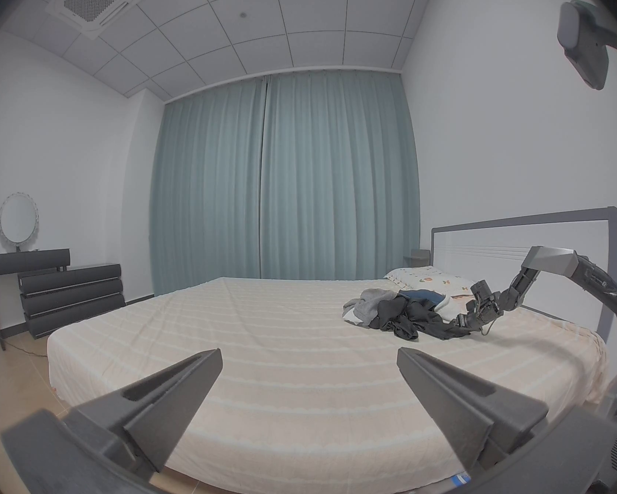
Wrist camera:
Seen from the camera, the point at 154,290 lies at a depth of eighty-five inches.
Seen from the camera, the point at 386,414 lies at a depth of ten inches.
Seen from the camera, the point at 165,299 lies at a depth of thirty-seven inches.
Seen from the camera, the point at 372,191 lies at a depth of seventy-five inches.
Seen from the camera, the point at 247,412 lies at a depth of eleven inches.
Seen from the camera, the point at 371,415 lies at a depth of ten inches.
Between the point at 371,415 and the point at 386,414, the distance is one inch.
